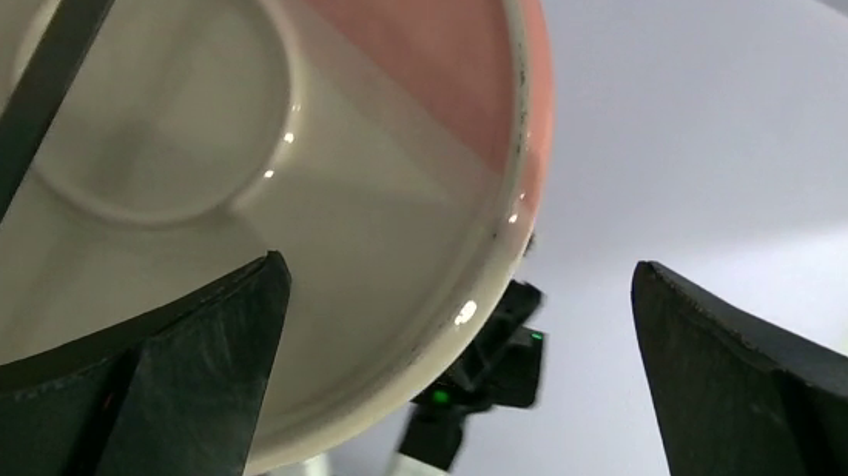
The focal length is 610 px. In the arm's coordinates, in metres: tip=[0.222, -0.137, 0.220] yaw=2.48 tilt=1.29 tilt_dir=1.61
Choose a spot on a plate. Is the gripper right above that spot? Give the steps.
Plate: at (315, 80)
Where the gripper would land: (109, 107)
Offset right in the image ≈ 0.028 m
Offset up in the image ≈ 0.004 m
Image right, in the arm's axes = (cos(yaw), sin(yaw)) = (cos(2.48), sin(2.48)) = (-0.789, 0.614)
Image up, in the arm's axes = (-sin(yaw), cos(yaw)) = (-0.614, -0.789)
Move = offset right * image right + offset up * image up = 0.028 * (-0.789, 0.614) + 0.004 * (-0.614, -0.789) = (-0.025, 0.014) m
Target = tip + move = (0.222, -0.137) + (-0.025, 0.014) = (0.197, -0.123) m
Length of the move = sqrt((-0.025)^2 + 0.014^2) = 0.029 m
Lined up (within 0.02 m)? 0.029 >= 0.02, so no
